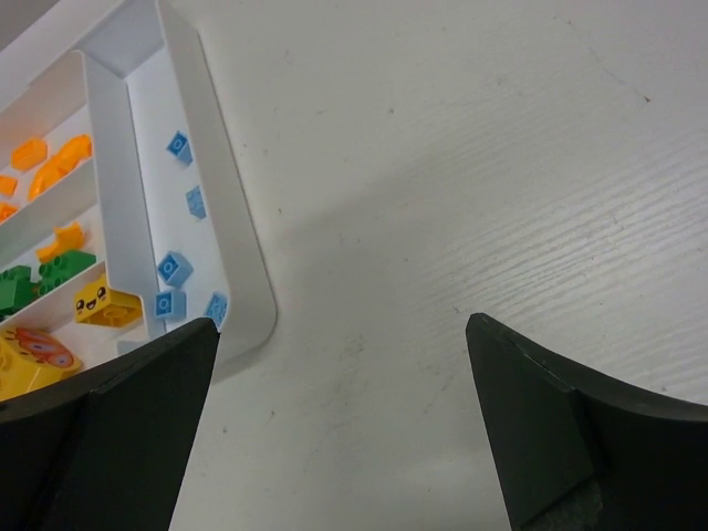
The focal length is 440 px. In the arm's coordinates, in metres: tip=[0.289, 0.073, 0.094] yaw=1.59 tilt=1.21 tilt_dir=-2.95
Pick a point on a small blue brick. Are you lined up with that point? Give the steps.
Small blue brick: pixel (175, 270)
Where the gripper would land, going straight down: (408, 348)
Offset right in the picture ≈ -0.145 m
Offset up in the picture ≈ 0.055 m
Picture right, in the arm's axes = (cos(yaw), sin(yaw)) = (cos(1.59), sin(1.59)) = (-0.019, 1.000)
Picture up, in the arm's axes = (-sin(yaw), cos(yaw)) = (-1.000, -0.019)
Move = offset right × picture right + offset up × picture up = -0.145 × (-0.019, 1.000) + 0.055 × (-1.000, -0.019) = (-0.052, -0.146) m
Target = tip + move = (0.289, 0.073) + (-0.052, -0.146) = (0.237, -0.073) m
Length of the move = √((-0.052)² + (-0.146)²) = 0.155 m
Lined up (within 0.02 m)? 0.155 ≥ 0.02, so no
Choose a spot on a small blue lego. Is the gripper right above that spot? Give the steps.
Small blue lego: pixel (217, 304)
Where the gripper would land, going straight down: (408, 348)
Offset right in the picture ≈ -0.114 m
Offset up in the picture ≈ 0.031 m
Picture right, in the arm's axes = (cos(yaw), sin(yaw)) = (cos(1.59), sin(1.59)) = (-0.019, 1.000)
Picture up, in the arm's axes = (-sin(yaw), cos(yaw)) = (-1.000, -0.019)
Move = offset right × picture right + offset up × picture up = -0.114 × (-0.019, 1.000) + 0.031 × (-1.000, -0.019) = (-0.029, -0.115) m
Target = tip + move = (0.289, 0.073) + (-0.029, -0.115) = (0.260, -0.042) m
Length of the move = √((-0.029)² + (-0.115)²) = 0.119 m
Lined up (within 0.02 m)? 0.119 ≥ 0.02, so no
